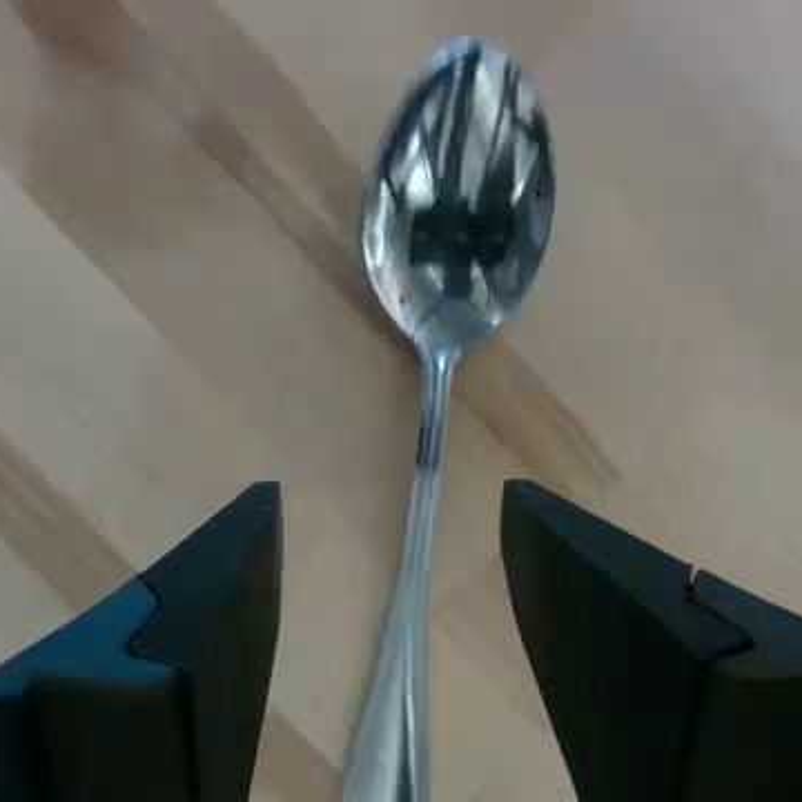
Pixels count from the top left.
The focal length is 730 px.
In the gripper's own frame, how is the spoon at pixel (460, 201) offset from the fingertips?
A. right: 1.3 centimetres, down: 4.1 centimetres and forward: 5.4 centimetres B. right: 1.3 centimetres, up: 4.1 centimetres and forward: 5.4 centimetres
B
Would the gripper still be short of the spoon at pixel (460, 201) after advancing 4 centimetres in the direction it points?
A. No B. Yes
B
